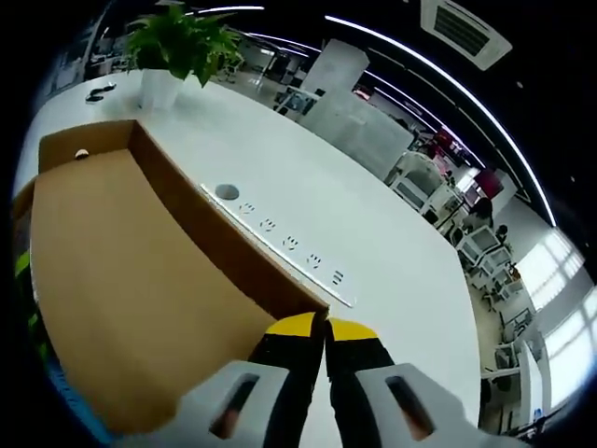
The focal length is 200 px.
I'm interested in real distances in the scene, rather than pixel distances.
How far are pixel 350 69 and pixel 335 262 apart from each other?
208.47 inches

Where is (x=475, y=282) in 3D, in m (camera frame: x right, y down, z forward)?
(2.784, 0.946, 2.455)

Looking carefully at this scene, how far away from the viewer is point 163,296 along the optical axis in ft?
0.354

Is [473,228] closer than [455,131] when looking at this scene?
Yes

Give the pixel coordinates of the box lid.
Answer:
(121,289)

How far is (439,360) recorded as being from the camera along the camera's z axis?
240 millimetres

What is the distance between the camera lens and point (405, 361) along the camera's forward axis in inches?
8.45

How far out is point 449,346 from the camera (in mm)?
275

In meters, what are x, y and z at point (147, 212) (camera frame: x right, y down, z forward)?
(-0.166, -0.015, 0.142)

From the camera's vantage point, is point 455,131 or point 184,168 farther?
point 455,131

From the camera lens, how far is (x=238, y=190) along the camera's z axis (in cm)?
29.5

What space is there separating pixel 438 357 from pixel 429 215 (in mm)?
3125

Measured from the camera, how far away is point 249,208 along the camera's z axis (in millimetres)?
280

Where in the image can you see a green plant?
[182, 42]

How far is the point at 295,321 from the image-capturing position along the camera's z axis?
94 mm

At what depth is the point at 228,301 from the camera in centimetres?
13.2

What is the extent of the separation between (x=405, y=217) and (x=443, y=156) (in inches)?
99.18

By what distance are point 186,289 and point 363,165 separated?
774 millimetres

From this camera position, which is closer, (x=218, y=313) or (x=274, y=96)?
(x=218, y=313)
